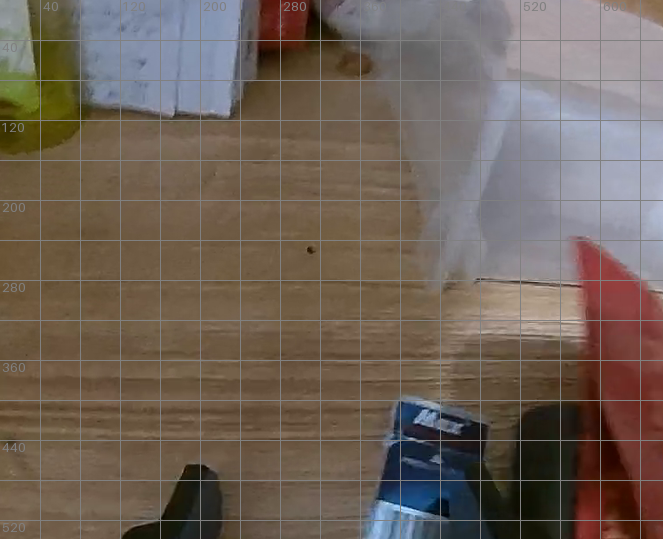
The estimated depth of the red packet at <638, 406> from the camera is 0.109 metres.
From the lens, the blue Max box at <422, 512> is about 0.110 metres away.
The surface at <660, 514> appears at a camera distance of 0.088 metres.
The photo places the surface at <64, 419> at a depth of 0.130 metres.
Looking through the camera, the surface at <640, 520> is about 0.088 metres away.
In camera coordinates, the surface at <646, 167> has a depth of 0.145 metres.
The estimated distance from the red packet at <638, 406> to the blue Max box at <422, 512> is 0.057 metres.
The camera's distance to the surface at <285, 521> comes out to 0.119 metres.
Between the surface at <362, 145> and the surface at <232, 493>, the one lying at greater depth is the surface at <362, 145>.
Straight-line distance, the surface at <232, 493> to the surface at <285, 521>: 0.015 metres.
